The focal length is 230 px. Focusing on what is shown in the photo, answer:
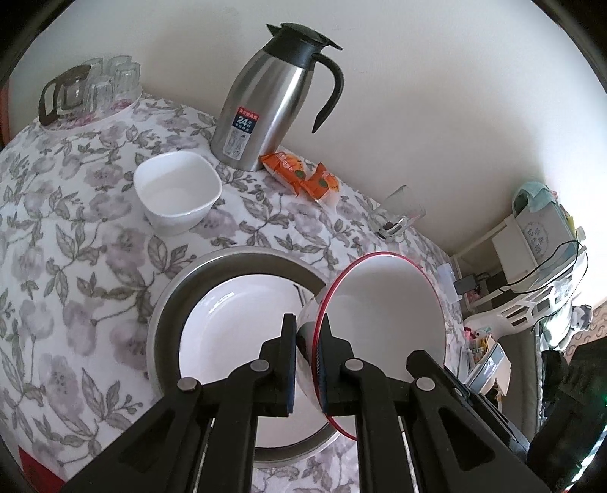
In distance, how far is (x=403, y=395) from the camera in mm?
68

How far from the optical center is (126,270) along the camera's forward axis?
0.720ft

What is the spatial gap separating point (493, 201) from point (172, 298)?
2.691ft

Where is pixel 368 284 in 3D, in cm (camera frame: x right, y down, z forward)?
(4.6, 1.7, 16.0)

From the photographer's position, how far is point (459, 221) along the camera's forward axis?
0.615 m

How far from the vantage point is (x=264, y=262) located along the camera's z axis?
0.255m

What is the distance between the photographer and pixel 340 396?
0.068 m

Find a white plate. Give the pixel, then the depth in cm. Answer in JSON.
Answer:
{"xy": [243, 322], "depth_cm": 24.3}

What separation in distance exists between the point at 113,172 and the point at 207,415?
37.6cm

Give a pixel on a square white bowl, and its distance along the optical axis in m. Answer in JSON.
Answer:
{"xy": [176, 197], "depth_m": 0.293}

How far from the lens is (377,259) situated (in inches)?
5.29

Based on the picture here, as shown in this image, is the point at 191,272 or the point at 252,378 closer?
the point at 252,378

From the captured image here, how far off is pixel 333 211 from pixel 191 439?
0.432 meters

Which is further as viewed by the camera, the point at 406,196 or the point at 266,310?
the point at 406,196

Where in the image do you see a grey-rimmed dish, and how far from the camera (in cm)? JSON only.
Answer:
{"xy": [167, 303], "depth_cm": 18.4}

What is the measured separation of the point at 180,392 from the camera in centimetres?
6.2

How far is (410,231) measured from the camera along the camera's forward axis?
0.598m

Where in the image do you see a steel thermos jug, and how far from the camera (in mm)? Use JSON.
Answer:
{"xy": [273, 102], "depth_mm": 290}

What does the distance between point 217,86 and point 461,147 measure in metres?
0.600

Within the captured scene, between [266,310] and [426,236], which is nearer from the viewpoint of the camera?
[266,310]

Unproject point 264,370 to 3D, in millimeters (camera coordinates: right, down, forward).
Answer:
(-14, 39, 76)
